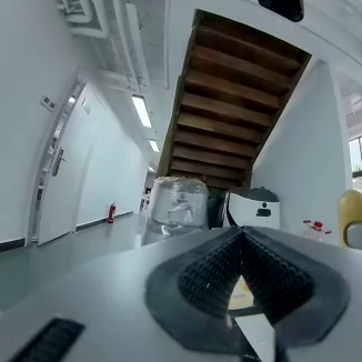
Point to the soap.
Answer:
(352, 214)

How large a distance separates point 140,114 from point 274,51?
99.92 inches

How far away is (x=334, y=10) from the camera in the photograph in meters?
0.533

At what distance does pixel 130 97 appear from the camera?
2.920m

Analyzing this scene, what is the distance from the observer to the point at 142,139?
172.23 inches

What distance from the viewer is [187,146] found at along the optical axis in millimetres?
2394

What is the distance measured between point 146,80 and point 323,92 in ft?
7.175

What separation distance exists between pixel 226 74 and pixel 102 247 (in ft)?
9.159

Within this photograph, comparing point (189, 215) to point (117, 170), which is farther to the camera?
point (117, 170)

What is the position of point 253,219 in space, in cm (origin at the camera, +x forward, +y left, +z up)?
(142.8, -63.1, -36.9)

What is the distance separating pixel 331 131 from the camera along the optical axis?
3.089ft

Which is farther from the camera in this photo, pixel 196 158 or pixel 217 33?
pixel 196 158

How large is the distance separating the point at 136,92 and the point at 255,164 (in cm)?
218.9

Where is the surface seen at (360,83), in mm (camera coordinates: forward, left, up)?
(908, -1882, 1012)

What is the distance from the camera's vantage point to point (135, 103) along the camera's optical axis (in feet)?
8.890

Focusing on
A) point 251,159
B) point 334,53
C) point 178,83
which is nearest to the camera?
point 334,53

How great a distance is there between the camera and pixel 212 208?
2.124 metres

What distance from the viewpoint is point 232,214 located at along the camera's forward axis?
1571mm
